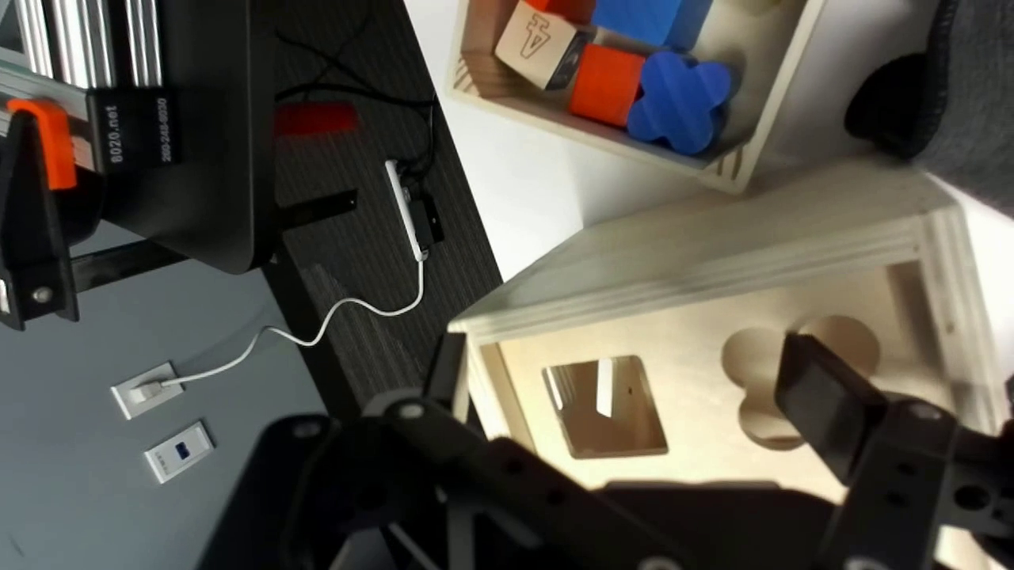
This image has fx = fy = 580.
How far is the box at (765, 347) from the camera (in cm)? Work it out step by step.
Actual size ≈ 13.9 cm
Edge pixels: (478, 416), (983, 296)
Apparent size = √((983 − 478)² + (416 − 296)²) = 519 px
Distance = focal length × actual size ÷ apparent size = 580 × 13.9 ÷ 519 = 15.5 cm
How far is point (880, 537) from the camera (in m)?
0.075
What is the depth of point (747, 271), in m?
0.144
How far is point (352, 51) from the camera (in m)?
1.187
